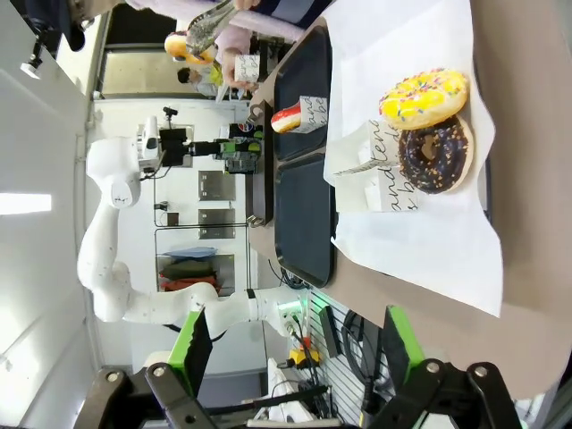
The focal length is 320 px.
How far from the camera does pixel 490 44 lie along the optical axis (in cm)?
23.5

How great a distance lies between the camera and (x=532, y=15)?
18.3cm

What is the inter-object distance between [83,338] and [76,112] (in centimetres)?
243.1

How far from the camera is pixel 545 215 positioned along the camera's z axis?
206mm

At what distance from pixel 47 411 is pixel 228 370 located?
240.0 centimetres

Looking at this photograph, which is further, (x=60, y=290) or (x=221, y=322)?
(x=60, y=290)

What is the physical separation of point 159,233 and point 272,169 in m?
3.090

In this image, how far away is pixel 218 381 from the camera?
377.5 cm

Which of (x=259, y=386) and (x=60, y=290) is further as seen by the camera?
(x=259, y=386)

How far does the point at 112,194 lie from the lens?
66.1 centimetres

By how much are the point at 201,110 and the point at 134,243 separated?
68.98 inches

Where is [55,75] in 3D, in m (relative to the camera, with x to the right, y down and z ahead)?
(-1.996, -1.240, 2.047)

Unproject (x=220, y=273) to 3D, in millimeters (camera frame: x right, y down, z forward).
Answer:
(-866, 652, 3917)

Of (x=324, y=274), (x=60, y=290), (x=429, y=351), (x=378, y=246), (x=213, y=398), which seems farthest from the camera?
(x=213, y=398)

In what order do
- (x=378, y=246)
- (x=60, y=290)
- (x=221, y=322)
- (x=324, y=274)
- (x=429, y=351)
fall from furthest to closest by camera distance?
1. (x=60, y=290)
2. (x=221, y=322)
3. (x=324, y=274)
4. (x=378, y=246)
5. (x=429, y=351)

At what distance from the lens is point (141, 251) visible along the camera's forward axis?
353.5 cm

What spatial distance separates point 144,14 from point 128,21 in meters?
0.219

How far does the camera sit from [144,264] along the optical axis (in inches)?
140.11

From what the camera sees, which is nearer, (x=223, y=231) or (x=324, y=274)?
(x=324, y=274)

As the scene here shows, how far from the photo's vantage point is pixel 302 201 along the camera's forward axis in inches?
27.64

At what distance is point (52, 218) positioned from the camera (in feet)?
7.769

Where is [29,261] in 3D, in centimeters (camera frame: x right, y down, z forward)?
(-205.2, 31.7, 195.9)

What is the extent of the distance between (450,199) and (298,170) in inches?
17.69
